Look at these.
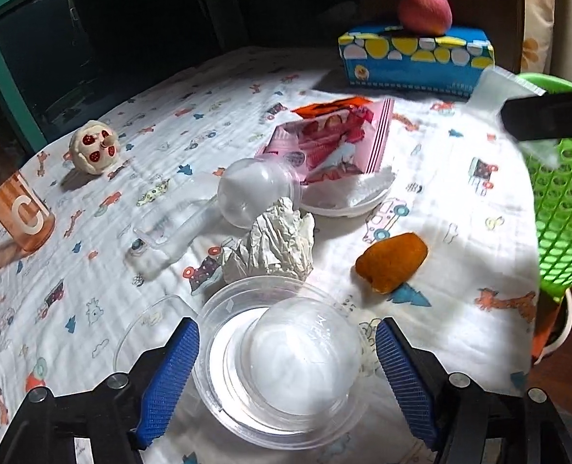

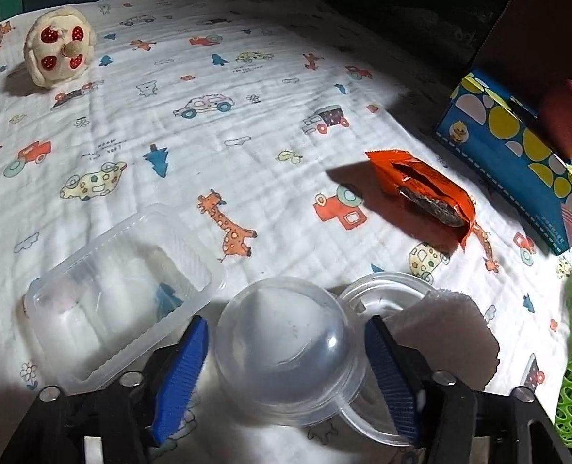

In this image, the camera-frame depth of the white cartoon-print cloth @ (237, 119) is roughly 22.9 cm.
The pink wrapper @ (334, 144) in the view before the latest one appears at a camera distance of 21.8 cm.
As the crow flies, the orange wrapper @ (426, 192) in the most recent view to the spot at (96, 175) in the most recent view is 22.6 cm.
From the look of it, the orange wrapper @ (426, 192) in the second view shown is 19.1 cm from the camera.
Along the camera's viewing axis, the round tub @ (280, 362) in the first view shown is 12.8 cm out.
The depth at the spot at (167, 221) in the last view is 16.4 cm.
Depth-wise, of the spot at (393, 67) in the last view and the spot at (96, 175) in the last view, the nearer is the spot at (96, 175) in the last view.
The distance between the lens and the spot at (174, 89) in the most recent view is 23.8 cm.
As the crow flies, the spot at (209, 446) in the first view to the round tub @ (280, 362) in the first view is 7.6 cm.
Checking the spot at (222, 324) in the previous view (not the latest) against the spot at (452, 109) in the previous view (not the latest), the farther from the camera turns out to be the spot at (452, 109) in the previous view (not the latest).
